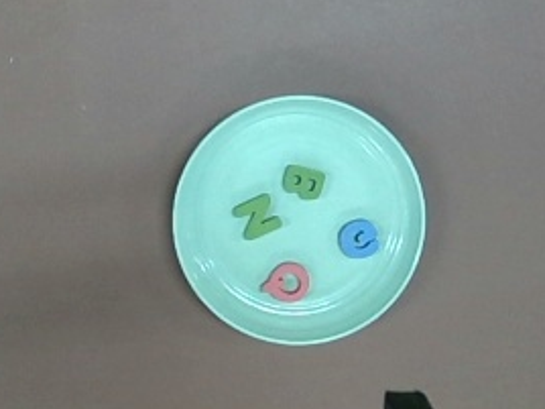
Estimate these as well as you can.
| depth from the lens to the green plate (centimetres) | 64 |
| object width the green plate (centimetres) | 20 |
